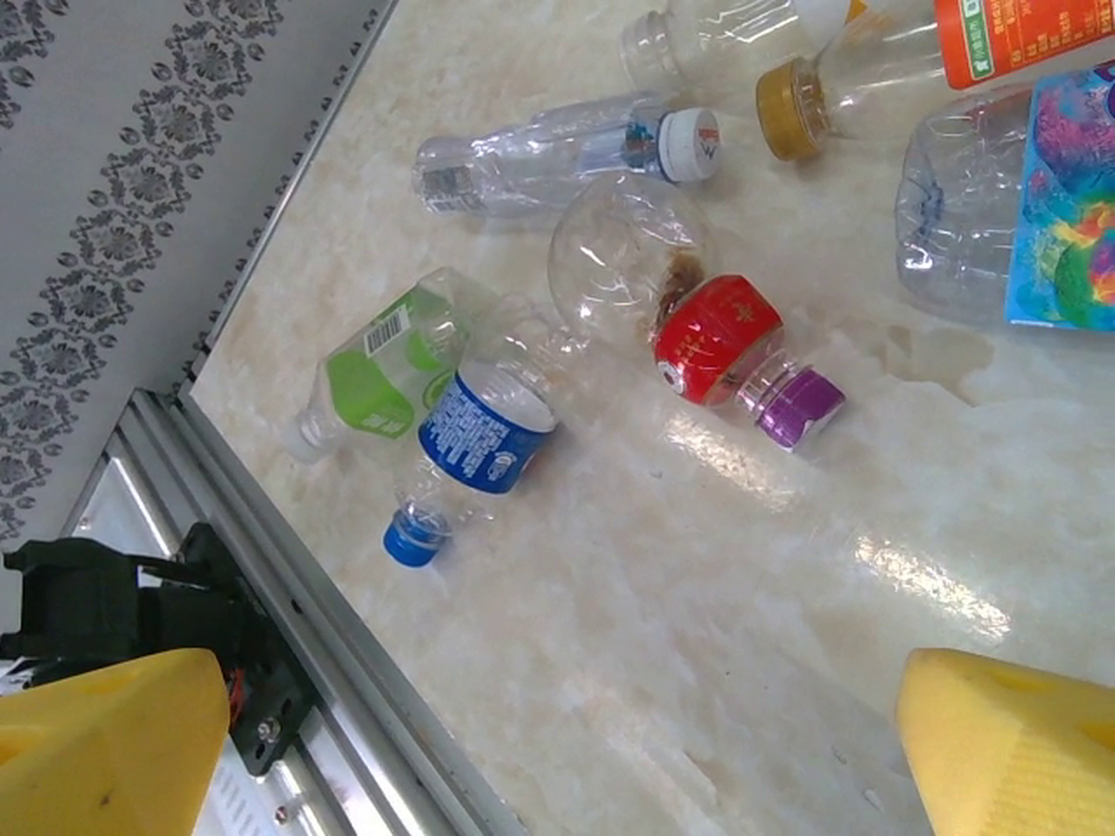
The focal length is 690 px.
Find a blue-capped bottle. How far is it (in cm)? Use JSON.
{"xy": [493, 418], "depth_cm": 32.3}
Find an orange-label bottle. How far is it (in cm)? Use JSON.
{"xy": [993, 39], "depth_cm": 23.8}
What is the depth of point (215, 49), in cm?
58.3
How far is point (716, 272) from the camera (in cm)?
33.5
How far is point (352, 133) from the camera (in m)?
0.556
